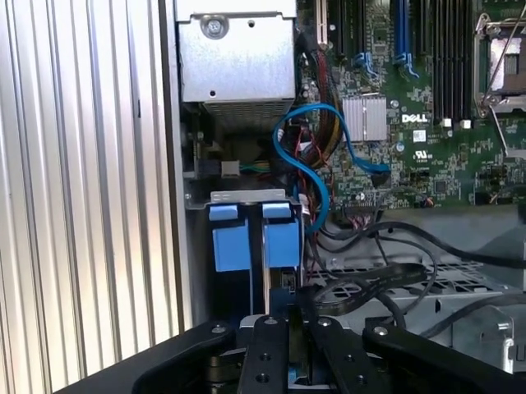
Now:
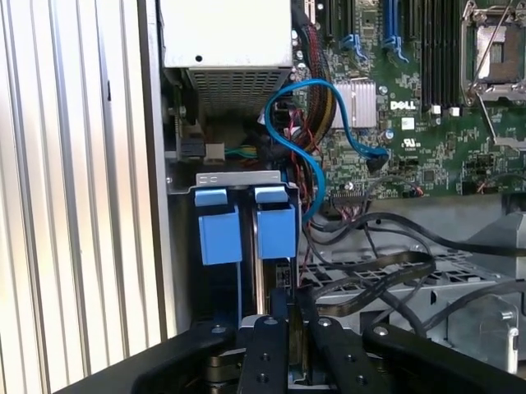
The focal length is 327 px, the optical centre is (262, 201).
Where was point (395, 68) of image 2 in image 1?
[407, 82]
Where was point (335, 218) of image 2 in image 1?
[347, 227]
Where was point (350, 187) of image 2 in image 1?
[362, 197]
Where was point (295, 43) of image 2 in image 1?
[307, 63]
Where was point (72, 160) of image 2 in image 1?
[107, 172]
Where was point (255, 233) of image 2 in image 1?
[263, 244]
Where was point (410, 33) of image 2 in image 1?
[421, 48]
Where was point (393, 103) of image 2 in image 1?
[404, 117]
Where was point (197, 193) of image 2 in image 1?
[211, 208]
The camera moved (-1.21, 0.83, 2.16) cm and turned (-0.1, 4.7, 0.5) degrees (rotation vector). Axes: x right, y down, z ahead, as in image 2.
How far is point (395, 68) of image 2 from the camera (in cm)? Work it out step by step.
Same point in image 1: (407, 82)
Lens distortion: small
With the camera's turn undone = (407, 82) rotated by (0.1, -4.7, -0.5) degrees = (375, 84)
Shift in x = 375 − 395 = -20 px
Pixels from centre = 375 − 262 = 113 px
Depth = (focal length × move right − pixels from centre × move ahead) ÷ shift = (327 × (-1.21) − 113 × 2.16) ÷ (-20) = (-395.67 − 244.08) ÷ (-20) = -639.75 ÷ (-20) = 32.0 cm
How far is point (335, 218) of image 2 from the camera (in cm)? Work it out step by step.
Same point in image 1: (347, 227)
Lens distortion: small
With the camera's turn undone = (347, 227) rotated by (0.1, -4.7, -0.5) degrees = (319, 225)
Shift in x = 319 − 335 = -16 px
Pixels from centre = 319 − 262 = 57 px
Depth = (focal length × move right − pixels from centre × move ahead) ÷ shift = (327 × (-1.21) − 57 × 2.16) ÷ (-16) = (-395.67 − 123.12) ÷ (-16) = -518.79 ÷ (-16) = 32.4 cm
